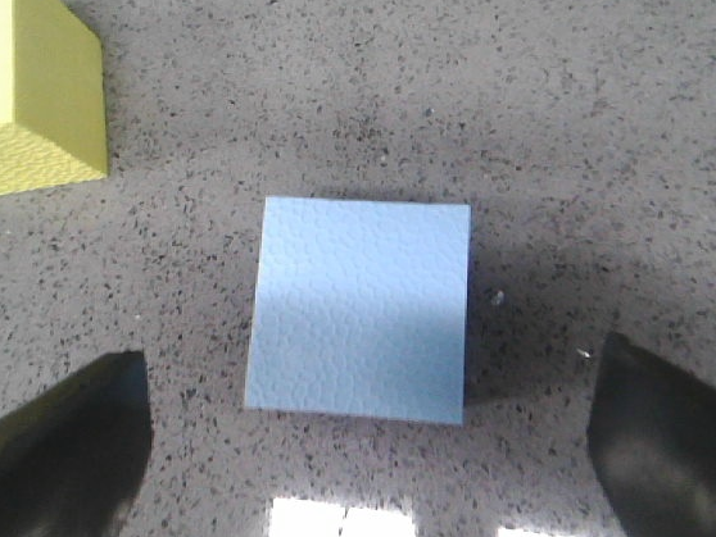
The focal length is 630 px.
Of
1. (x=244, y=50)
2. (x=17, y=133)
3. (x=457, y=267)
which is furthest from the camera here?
(x=244, y=50)

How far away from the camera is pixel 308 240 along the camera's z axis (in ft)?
0.594

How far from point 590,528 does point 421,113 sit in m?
0.162

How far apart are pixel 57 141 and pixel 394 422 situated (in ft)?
0.515

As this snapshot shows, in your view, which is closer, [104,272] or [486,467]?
[486,467]

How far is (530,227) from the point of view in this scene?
23.5cm

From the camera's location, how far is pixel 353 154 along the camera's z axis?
0.816ft

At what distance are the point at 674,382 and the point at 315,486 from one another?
0.552ft

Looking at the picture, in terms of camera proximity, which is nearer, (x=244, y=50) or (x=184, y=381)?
(x=184, y=381)

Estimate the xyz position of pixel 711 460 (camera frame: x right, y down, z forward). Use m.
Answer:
(0.042, 0.023, 0.075)

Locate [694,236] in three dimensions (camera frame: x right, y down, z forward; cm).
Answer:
(12.2, -1.2, 22.7)

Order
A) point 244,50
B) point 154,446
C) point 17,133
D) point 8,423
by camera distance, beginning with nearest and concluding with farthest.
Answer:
point 8,423
point 17,133
point 154,446
point 244,50

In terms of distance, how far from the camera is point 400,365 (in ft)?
0.563

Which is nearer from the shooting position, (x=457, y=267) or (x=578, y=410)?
(x=457, y=267)

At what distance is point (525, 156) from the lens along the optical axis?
0.240m

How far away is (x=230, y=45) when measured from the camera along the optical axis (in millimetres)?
264

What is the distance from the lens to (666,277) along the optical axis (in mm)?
226

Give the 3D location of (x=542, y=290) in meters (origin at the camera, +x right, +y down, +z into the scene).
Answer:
(0.068, 0.008, 0.231)

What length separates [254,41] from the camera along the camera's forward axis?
26.3 centimetres

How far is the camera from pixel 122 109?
265mm

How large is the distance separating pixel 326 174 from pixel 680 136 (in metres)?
0.135

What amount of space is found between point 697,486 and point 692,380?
0.58 inches

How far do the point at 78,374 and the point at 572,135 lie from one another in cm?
20.3
